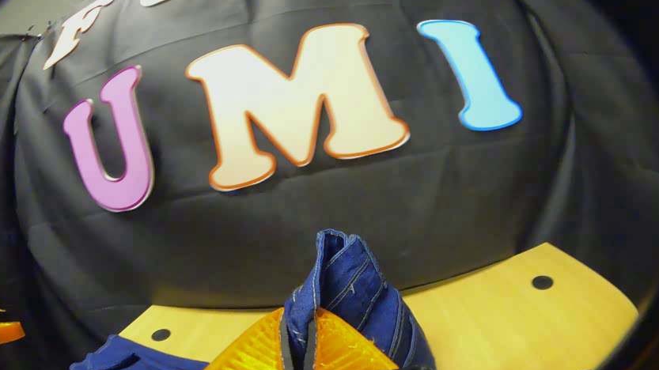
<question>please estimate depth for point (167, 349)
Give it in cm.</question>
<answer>Around 34.7 cm.</answer>
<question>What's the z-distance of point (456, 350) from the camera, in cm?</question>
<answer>28.6 cm or so.</answer>
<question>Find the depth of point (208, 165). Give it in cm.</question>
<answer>Somewhere near 40.0 cm.</answer>
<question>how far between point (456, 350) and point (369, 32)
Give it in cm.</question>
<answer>roughly 65.3 cm</answer>
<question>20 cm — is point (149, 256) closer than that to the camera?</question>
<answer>no</answer>
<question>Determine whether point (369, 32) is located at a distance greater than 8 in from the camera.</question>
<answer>yes</answer>
